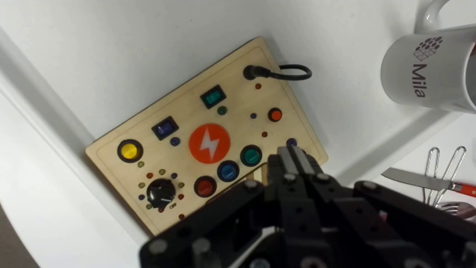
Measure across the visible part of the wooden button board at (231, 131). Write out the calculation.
Actual span ≈ 19.2 cm
Endpoints: (119, 193), (295, 97)
Span in the image = √((295 − 119)² + (193 − 97)²) = 200 px
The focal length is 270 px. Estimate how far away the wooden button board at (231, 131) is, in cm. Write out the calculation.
Distance from the camera = focal length × actual span ÷ span in the image = 270 × 19.2 ÷ 200 = 25.9 cm
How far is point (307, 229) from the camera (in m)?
0.09
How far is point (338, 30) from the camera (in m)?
0.29
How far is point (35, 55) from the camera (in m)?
0.25
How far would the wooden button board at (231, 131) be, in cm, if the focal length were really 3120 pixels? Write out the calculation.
Distance from the camera = focal length × actual span ÷ span in the image = 3120 × 19.2 ÷ 200 = 299.5 cm
